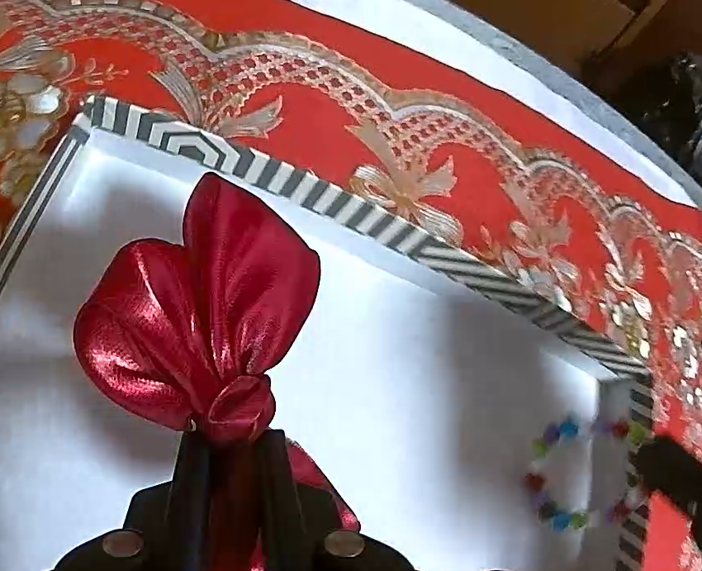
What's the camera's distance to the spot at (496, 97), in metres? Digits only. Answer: 0.357
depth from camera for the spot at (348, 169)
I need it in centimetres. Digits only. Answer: 25.4
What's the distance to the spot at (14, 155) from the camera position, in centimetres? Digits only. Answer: 17.4
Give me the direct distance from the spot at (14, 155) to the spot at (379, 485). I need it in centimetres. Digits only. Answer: 20.8
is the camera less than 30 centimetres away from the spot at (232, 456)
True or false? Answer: True.
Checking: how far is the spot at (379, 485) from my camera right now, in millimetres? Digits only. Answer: 199
